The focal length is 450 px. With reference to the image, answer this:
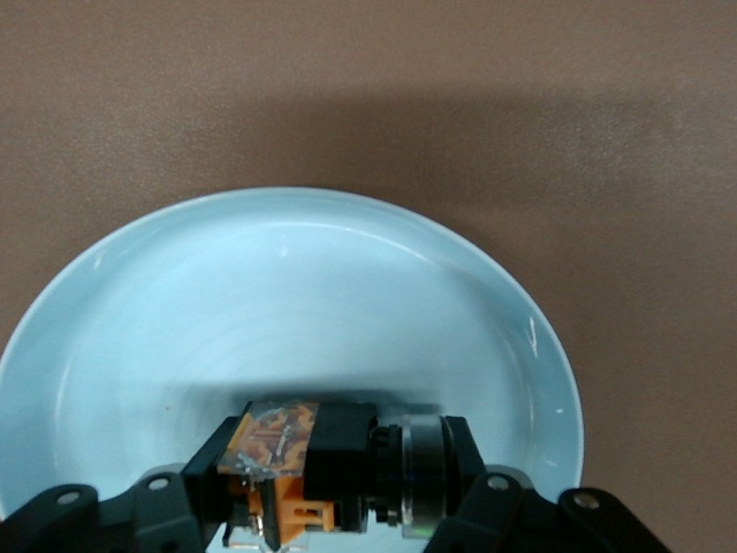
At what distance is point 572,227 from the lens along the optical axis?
0.144 meters

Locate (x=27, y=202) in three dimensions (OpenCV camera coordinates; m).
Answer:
(-0.104, -0.024, 0.133)

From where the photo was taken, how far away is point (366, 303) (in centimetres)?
14.0

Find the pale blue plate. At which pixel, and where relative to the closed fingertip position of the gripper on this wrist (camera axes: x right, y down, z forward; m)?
(287, 288), offset (-0.016, -0.060, -0.027)

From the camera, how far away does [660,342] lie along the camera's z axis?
15.7 cm

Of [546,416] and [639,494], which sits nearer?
[546,416]

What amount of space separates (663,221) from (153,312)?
0.165 metres

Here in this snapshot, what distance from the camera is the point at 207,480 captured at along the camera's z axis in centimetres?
12.1

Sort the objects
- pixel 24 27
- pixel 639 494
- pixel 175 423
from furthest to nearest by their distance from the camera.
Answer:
pixel 639 494 > pixel 175 423 > pixel 24 27

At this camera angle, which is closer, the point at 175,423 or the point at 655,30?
the point at 655,30

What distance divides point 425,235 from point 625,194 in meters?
0.070

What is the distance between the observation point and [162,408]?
148 mm

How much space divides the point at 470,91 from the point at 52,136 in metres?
0.123

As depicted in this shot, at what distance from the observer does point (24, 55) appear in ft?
0.402

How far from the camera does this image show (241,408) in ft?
0.496

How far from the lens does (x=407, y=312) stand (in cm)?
14.1

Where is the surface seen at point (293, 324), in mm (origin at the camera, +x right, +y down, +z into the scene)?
(-25, 14, 141)

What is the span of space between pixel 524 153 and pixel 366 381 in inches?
3.48

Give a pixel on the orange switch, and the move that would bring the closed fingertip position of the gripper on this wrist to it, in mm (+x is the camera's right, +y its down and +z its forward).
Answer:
(301, 459), offset (-9, -14, -43)
